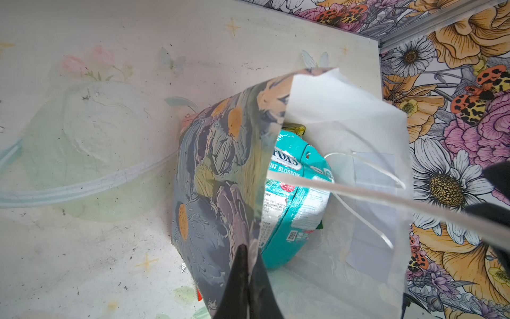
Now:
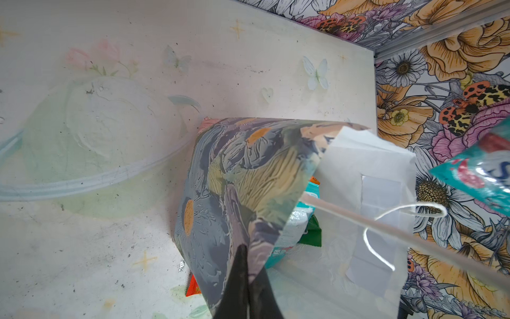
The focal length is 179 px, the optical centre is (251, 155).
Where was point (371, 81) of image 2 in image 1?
[376, 72]
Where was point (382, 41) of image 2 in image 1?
[387, 29]
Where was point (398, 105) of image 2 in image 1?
[406, 96]
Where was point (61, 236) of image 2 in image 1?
[63, 240]
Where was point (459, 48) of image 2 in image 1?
[470, 31]
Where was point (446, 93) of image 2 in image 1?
[458, 80]
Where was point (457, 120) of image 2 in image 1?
[470, 109]
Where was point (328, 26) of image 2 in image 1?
[327, 17]
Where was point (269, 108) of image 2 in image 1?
hidden
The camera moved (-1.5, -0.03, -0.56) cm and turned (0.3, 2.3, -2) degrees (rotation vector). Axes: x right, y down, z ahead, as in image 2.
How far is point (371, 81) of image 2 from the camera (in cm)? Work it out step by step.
Match in image 1: (376, 72)
Lens distortion: small, but non-square pixels can throw off triangulation
Depth by eye ≈ 60.9 cm
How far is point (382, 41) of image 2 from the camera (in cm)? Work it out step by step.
Match in image 1: (387, 29)
Lens distortion: small, but non-square pixels can throw off triangulation
Depth by eye ≈ 60.5 cm
